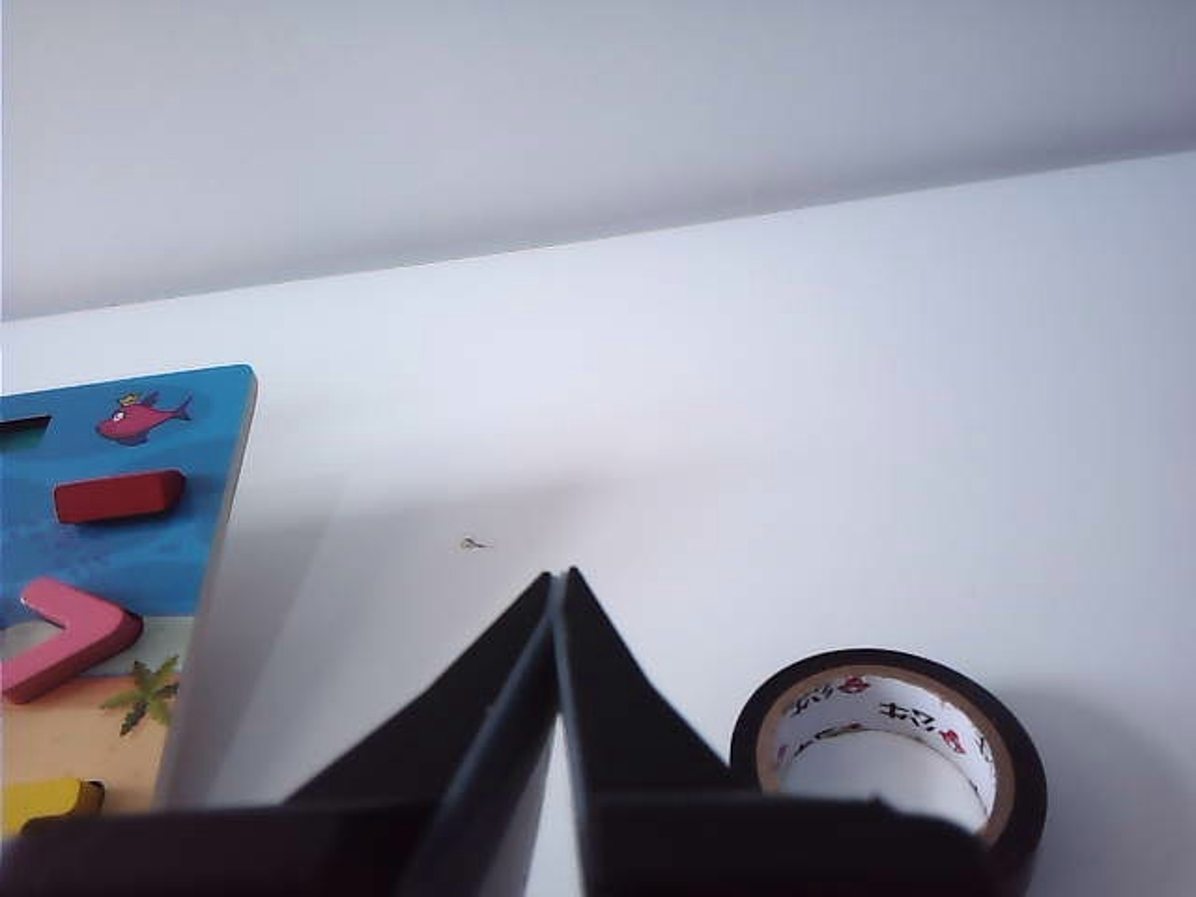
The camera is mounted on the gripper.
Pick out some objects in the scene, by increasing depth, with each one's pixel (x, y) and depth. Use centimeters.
1. yellow wooden block: [60, 797]; 19.4 cm
2. black tape roll: [813, 699]; 19.7 cm
3. pink wooden puzzle piece: [94, 628]; 22.0 cm
4. red wooden block: [150, 492]; 24.5 cm

